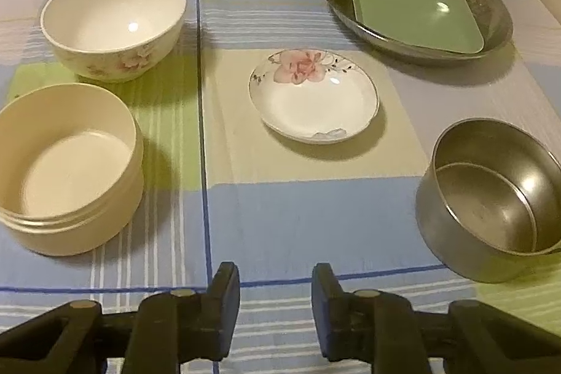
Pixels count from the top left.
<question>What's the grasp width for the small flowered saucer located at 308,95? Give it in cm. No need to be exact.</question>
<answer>Approx. 10 cm.</answer>
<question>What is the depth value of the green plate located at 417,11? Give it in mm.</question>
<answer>Approx. 479 mm.</answer>
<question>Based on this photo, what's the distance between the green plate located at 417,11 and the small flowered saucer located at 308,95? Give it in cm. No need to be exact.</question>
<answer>Approx. 20 cm.</answer>
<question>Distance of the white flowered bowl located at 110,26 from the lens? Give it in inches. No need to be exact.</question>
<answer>Approx. 15 in.</answer>
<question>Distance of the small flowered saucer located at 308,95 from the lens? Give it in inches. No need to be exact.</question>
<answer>Approx. 15 in.</answer>
